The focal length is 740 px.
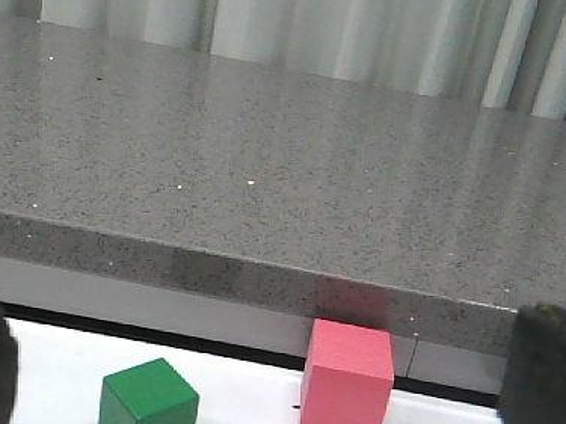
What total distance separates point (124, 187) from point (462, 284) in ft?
1.001

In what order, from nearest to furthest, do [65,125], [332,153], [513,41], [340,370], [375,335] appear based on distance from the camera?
[340,370] < [375,335] < [65,125] < [332,153] < [513,41]

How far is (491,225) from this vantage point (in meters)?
0.731

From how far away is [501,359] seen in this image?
60.5 centimetres

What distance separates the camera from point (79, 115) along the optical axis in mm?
810

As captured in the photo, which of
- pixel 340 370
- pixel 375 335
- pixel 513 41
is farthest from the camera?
pixel 513 41

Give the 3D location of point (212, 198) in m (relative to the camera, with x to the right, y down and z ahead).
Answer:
(-0.065, -0.013, 0.677)

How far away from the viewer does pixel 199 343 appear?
2.056 feet

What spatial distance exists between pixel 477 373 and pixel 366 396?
0.123m

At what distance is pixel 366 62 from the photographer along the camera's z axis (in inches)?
45.90

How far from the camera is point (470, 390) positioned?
0.627 meters

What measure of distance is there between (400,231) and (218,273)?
18.5cm

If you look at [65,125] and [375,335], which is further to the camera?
[65,125]

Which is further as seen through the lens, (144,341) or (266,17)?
(266,17)

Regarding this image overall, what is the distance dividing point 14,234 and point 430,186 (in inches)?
16.92

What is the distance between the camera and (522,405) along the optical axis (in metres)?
0.100

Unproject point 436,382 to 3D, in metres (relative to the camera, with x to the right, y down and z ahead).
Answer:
(0.127, 0.140, 0.622)

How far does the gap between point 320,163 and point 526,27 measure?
50.8 centimetres

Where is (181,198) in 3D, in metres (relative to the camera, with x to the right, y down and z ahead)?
(-0.091, -0.012, 0.666)

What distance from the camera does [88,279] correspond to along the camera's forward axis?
0.608 m

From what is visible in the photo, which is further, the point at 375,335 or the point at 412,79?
the point at 412,79

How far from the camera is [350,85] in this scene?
1.134m

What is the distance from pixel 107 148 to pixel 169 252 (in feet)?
0.655
